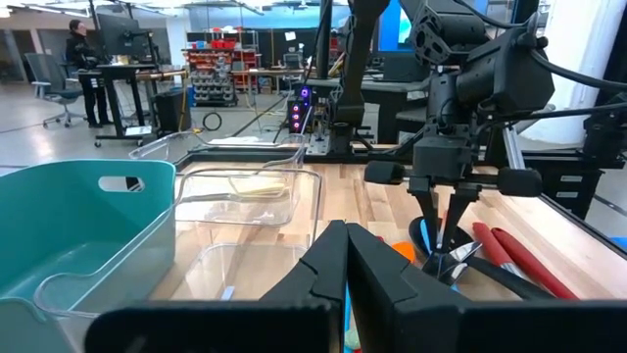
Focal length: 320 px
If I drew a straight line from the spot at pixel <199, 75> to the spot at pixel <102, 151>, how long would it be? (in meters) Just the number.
1.92
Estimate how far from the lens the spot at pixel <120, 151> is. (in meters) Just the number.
2.90
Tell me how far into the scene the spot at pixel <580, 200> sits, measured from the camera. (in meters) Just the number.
0.75
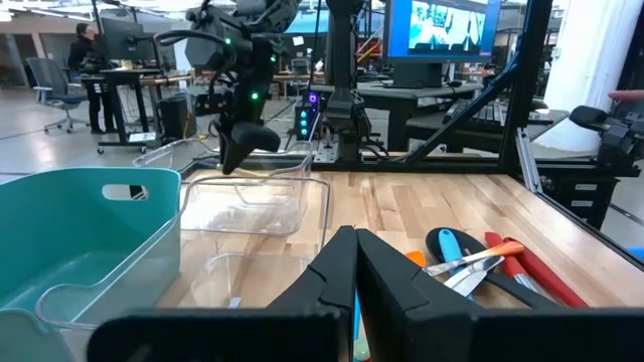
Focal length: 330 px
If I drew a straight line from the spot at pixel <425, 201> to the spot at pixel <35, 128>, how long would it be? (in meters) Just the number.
4.81
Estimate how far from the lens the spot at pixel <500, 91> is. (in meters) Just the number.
0.71
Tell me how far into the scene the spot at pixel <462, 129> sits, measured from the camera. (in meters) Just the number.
0.84
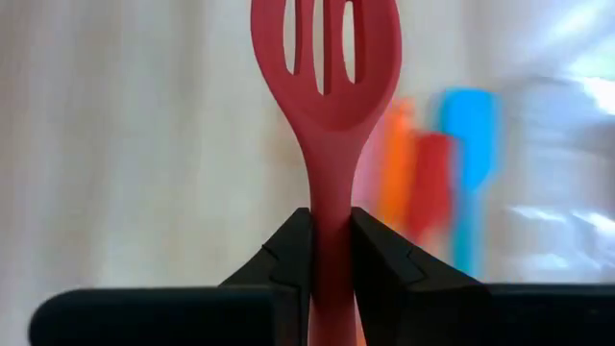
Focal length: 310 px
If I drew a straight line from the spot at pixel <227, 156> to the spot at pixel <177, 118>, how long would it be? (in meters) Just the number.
0.04
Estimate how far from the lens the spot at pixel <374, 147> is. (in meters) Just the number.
0.19
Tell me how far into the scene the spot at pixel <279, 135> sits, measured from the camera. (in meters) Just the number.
0.19
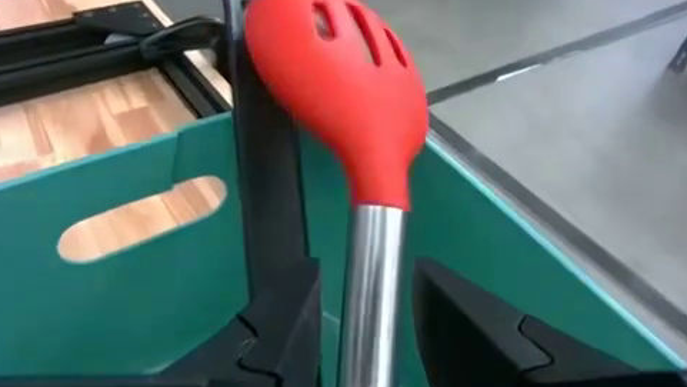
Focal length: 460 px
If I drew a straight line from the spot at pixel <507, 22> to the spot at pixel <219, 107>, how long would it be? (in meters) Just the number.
2.59
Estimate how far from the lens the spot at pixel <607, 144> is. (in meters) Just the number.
1.89
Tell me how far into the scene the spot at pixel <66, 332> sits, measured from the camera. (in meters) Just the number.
0.18
